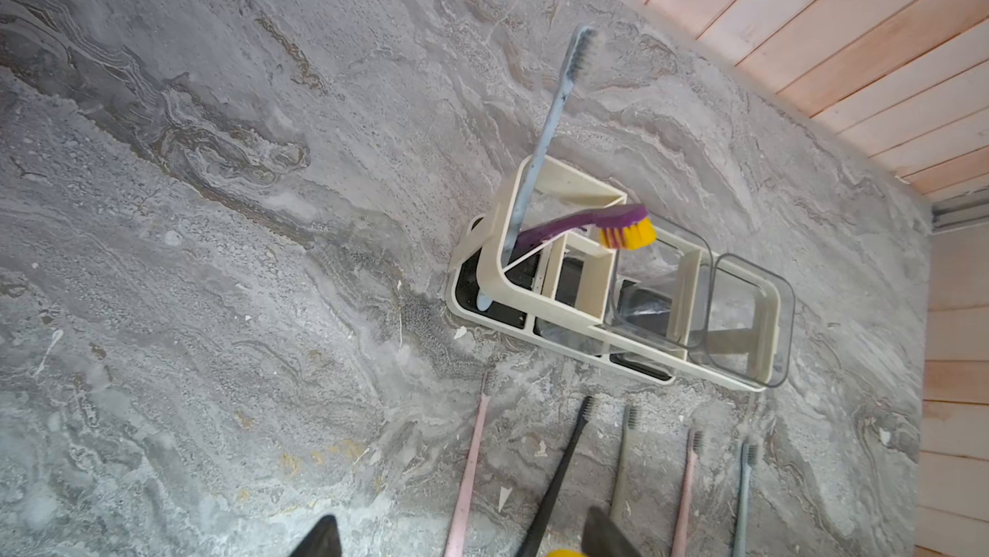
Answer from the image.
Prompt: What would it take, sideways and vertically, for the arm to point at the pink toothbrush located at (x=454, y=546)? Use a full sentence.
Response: For the TCP to aim directly at the pink toothbrush located at (x=454, y=546), the required in-plane correction is 0.5 cm to the left and 19.2 cm down.

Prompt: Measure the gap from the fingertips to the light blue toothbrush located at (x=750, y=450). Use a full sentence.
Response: Measured at the fingertips, my distance to the light blue toothbrush located at (x=750, y=450) is 41.2 cm.

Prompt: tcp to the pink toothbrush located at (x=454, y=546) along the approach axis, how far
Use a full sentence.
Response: The forward offset of the pink toothbrush located at (x=454, y=546) from the gripper's fingertips along the gripper's axis is 12.0 cm.

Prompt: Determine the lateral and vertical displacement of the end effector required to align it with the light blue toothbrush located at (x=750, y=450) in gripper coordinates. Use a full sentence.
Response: To center the light blue toothbrush located at (x=750, y=450) on the tool axis, the gripper moves 29.0 cm to the right and 19.8 cm down.

